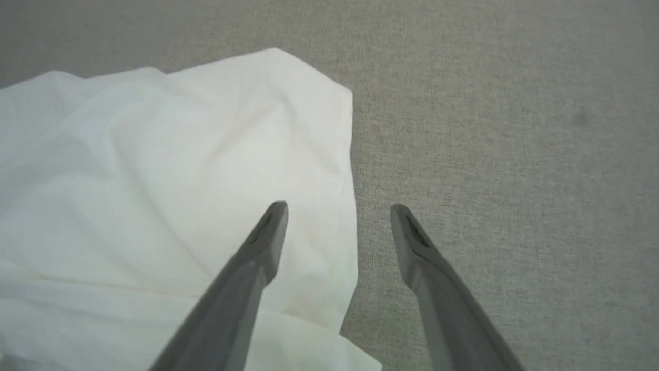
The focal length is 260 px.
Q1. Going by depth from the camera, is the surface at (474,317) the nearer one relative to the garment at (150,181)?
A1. yep

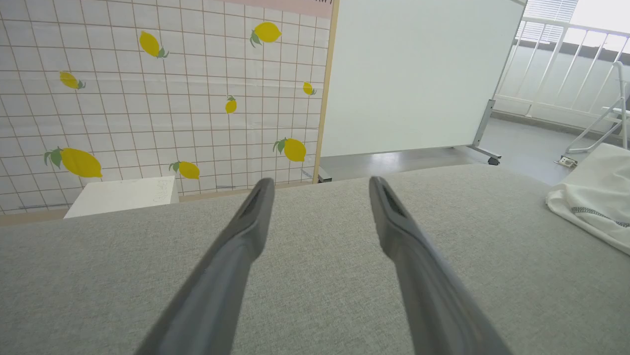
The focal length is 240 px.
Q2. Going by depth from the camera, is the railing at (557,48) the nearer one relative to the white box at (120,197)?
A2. nope

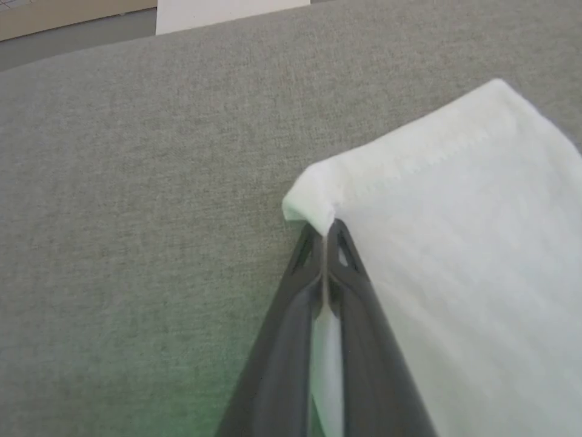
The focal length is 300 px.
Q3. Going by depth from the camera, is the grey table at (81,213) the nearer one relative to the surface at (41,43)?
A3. yep

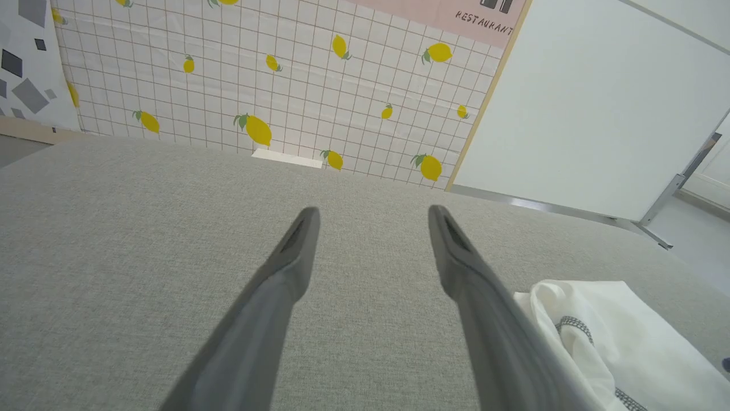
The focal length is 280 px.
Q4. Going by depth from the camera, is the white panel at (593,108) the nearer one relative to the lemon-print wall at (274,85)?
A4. nope

